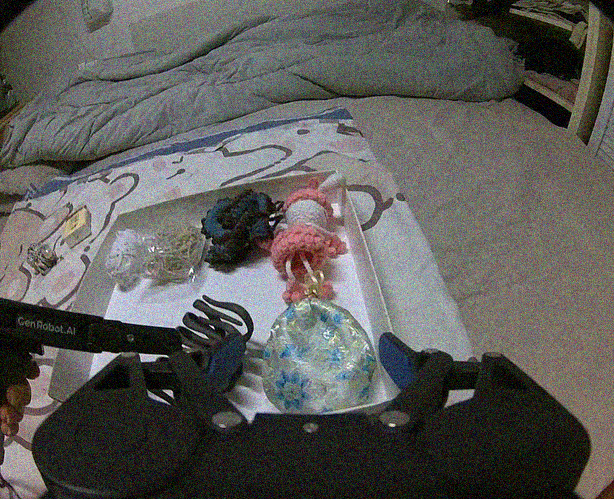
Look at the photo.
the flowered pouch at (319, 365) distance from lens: 19.6 centimetres
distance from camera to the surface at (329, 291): 26.0 centimetres
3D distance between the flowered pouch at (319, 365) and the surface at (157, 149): 63.3 centimetres
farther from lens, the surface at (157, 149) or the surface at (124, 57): the surface at (124, 57)
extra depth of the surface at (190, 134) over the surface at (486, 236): 28.1 centimetres
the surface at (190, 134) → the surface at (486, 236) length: 66.6 centimetres
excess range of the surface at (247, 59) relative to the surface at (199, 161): 14.1 centimetres
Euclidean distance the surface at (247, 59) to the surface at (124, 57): 64.7 centimetres
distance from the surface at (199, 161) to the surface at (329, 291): 38.5 centimetres
